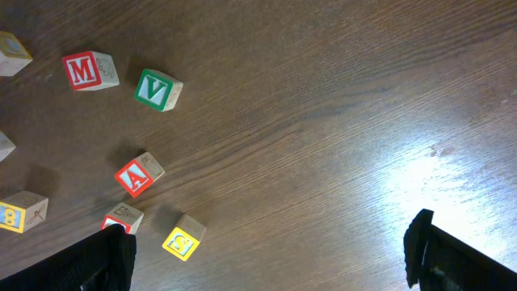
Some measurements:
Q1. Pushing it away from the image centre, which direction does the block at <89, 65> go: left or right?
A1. left

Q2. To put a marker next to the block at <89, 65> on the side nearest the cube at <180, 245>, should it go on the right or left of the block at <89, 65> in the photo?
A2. right

